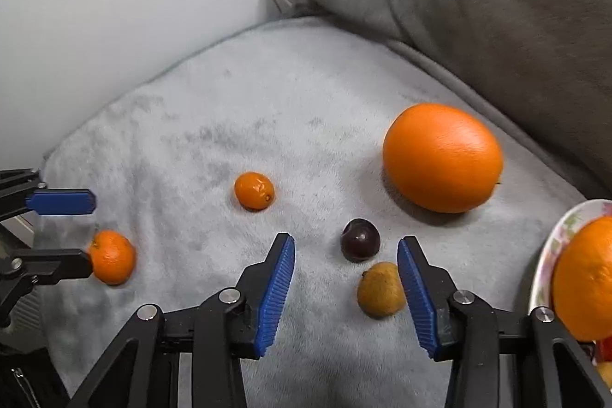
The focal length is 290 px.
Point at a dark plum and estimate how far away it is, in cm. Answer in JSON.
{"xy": [361, 239], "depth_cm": 15.2}
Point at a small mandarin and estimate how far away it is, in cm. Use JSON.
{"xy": [253, 190], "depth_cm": 17.5}
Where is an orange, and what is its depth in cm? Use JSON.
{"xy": [111, 257], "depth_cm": 12.9}
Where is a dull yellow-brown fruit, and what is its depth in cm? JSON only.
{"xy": [381, 289], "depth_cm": 13.0}
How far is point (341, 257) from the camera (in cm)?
16.2
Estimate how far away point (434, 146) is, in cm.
14.5
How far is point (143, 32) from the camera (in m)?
0.254
